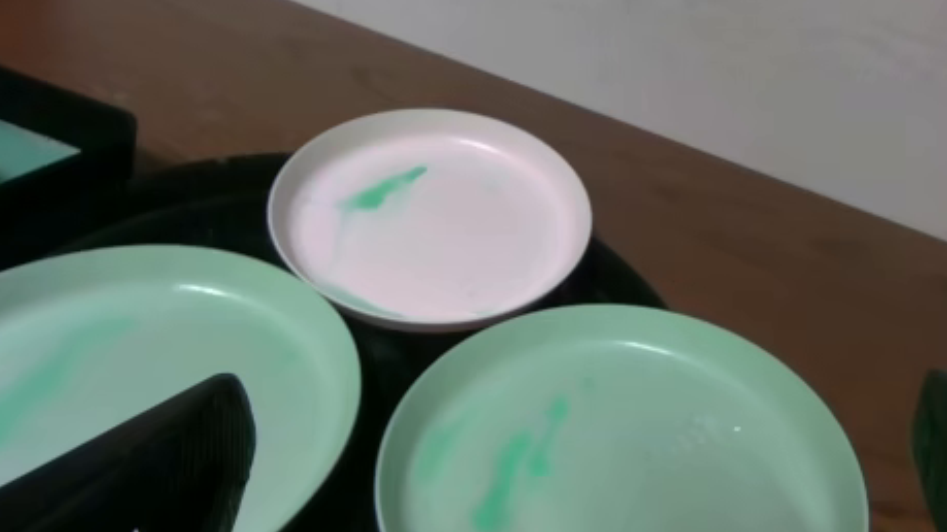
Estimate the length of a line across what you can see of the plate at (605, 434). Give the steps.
Real span: about 19.7 cm
Opposite edges: (386, 431), (842, 431)
Span in pixels = 842 - 386 = 456 px
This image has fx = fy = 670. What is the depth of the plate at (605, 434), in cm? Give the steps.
Distance = focal length * real span / span in pixels = 670 * 19.7 / 456 = 28.9 cm
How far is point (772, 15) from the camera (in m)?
0.552
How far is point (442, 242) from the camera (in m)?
0.393
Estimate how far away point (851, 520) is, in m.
0.265
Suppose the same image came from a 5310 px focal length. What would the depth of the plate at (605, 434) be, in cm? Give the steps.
Distance = focal length * real span / span in pixels = 5310 * 19.7 / 456 = 229.4 cm
